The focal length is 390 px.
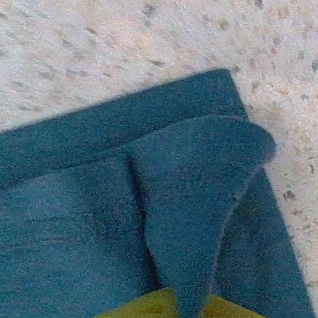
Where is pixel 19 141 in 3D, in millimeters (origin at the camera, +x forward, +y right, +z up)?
(136, -48, 6)

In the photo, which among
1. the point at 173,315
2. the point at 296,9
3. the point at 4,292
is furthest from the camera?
the point at 4,292

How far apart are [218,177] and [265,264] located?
32mm

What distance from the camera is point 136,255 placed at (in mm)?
127

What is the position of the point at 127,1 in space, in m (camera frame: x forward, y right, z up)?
(0.125, -0.010, 0.050)

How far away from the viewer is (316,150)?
4.60 inches

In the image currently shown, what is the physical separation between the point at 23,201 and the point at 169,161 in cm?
5.2

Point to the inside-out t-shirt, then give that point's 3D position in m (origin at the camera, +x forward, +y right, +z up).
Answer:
(38, 250), at (0.133, -0.041, -0.031)

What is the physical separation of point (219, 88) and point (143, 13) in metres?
0.03

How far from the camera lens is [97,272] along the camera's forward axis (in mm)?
129

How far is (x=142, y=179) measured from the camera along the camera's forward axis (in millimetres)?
126

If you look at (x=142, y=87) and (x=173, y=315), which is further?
(x=142, y=87)

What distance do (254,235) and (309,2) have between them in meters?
0.07

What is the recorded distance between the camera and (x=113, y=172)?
127mm

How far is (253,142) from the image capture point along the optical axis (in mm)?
115

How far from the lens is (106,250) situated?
129mm

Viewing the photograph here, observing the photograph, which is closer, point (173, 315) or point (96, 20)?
point (173, 315)

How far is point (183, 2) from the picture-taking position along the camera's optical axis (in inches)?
4.81
